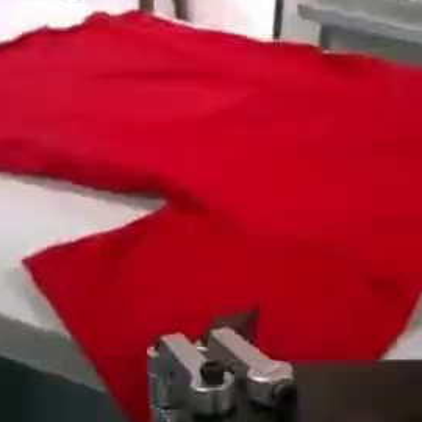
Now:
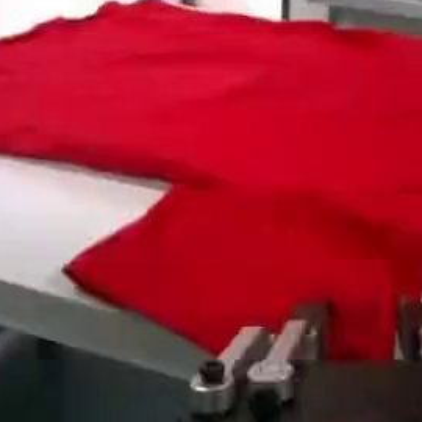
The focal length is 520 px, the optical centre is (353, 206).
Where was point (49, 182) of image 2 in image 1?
[26, 199]
